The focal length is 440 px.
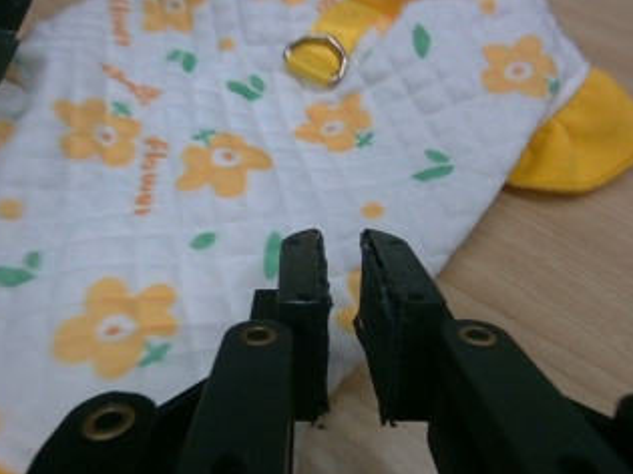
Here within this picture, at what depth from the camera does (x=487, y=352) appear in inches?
2.61

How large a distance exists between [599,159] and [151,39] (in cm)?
17.5

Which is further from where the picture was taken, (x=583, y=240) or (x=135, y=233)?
(x=583, y=240)

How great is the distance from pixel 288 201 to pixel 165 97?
0.075m

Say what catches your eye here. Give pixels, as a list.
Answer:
- metal D-ring [316, 59]

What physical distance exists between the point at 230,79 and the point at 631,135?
0.483ft

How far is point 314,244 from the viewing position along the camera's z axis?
0.293 ft

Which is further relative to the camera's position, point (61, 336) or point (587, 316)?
point (587, 316)

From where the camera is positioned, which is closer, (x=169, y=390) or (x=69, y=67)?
(x=169, y=390)

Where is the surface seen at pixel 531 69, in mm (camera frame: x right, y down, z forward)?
(71, -56, 147)

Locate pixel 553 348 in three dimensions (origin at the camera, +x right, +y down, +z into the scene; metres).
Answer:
(0.067, 0.032, 0.125)

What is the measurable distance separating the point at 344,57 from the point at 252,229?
0.089 meters

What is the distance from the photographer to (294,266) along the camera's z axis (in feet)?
0.271

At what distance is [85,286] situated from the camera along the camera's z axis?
0.382 ft

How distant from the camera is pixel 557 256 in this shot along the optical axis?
0.142m

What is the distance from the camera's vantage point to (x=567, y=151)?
15.2 centimetres

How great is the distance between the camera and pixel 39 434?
87 mm

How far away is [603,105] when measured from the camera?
6.06 inches
